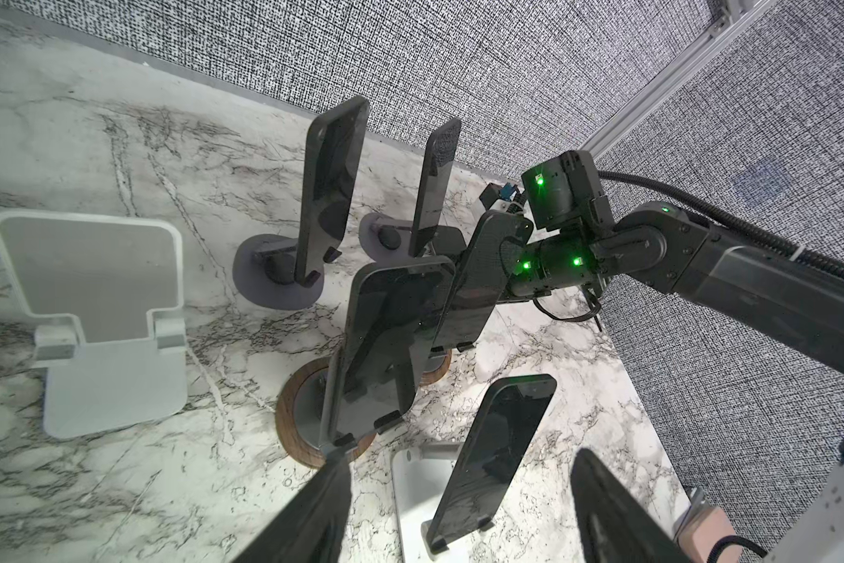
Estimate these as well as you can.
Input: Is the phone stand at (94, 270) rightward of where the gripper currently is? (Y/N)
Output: N
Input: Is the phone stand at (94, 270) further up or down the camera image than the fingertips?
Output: Up.
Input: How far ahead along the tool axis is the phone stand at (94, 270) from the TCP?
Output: About 10.1 cm.
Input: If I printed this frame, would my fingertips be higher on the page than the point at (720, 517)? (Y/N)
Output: Y.
